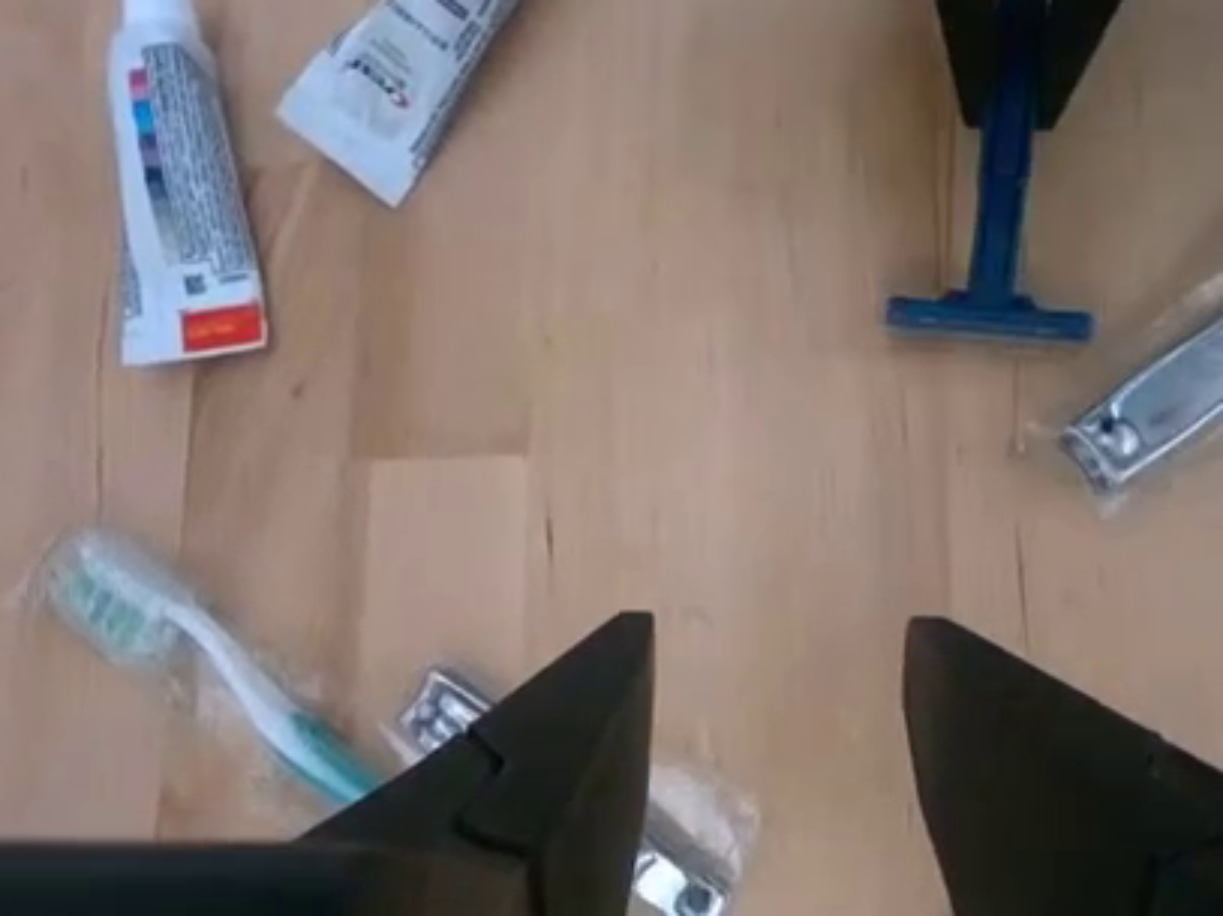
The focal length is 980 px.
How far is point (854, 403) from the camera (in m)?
0.206
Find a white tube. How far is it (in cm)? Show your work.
Position in the image: (190, 268)
Edge pixels: (118, 163), (232, 157)
Size in pixels = sqrt((232 - 118)**2 + (163 - 157)**2) = 114 px
Physical size ~ 2.7 cm
Distance from the camera = focal length * physical size / size in pixels = 980 * 2.7 / 114 = 23.2 cm
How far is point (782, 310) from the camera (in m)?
0.213
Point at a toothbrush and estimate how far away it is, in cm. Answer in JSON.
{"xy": [124, 599], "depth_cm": 22.7}
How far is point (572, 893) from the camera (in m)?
0.068
